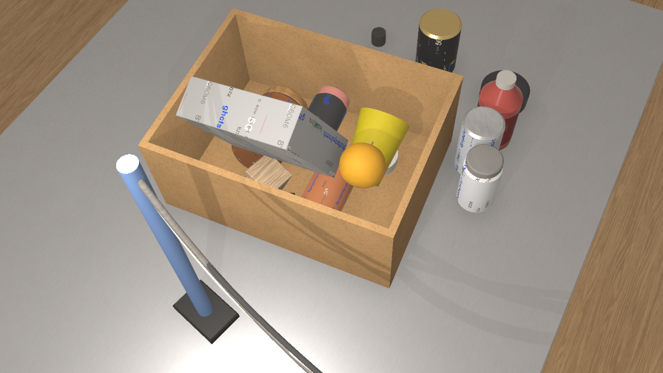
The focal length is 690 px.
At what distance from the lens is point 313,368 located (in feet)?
2.421

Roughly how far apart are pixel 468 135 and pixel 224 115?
14.84 inches

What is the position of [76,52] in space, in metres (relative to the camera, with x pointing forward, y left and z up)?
(2.376, 0.879, 0.461)

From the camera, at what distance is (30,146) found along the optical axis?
1228 millimetres

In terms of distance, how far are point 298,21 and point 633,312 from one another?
1174 millimetres

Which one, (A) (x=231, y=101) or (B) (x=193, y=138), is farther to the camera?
(B) (x=193, y=138)

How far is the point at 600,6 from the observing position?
1.350 metres

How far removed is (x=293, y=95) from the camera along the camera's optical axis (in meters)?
1.162

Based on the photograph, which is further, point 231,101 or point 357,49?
point 357,49

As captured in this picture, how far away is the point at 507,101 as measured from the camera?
108.5 centimetres

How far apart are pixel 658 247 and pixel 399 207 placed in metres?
1.274

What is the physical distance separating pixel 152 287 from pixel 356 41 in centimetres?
60.3

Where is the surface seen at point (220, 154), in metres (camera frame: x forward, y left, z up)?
(1.199, 0.194, 0.056)

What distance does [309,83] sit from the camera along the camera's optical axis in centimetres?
121.5

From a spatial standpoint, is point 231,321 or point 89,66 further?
point 89,66

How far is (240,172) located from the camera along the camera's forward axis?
1178 mm

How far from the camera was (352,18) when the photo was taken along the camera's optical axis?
4.460 feet
